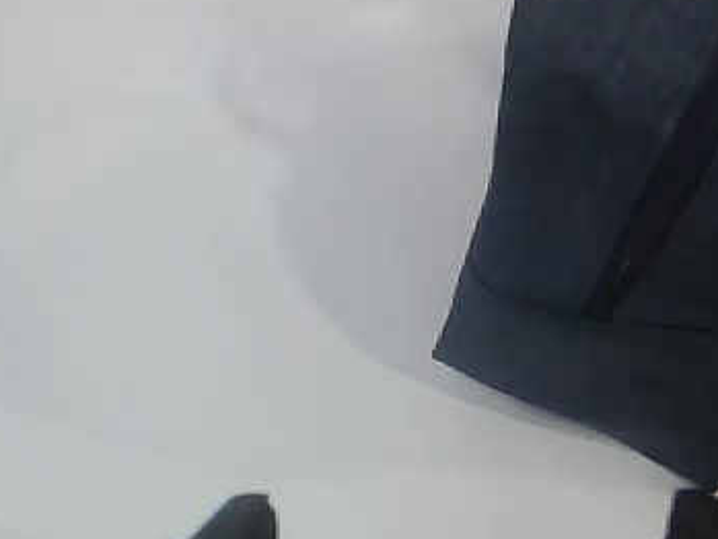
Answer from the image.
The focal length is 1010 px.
Q1. Taking depth into account, what's the distance between the spot at (484, 167) and the spot at (315, 385)?
A1. Approximately 11.6 centimetres.

Q2. Is the spot at (529, 252) more distant from the camera than 10 centimetres?
A2. Yes

Q3. Give me the range from the camera to the spot at (204, 430).
A3. The depth is 34.1 centimetres.

Q4. how much further is the spot at (315, 385) than the spot at (560, 130) from the cam
A4. Around 12.5 centimetres, I think.

Q5. What's the depth to the spot at (332, 31)?
A5. I'd say 46.6 centimetres.

Q6. The spot at (484, 167) — depth?
A6. 39.9 centimetres or so.

Q7. What depth does the camera see the spot at (321, 474) at?
A7. Roughly 32.4 centimetres.

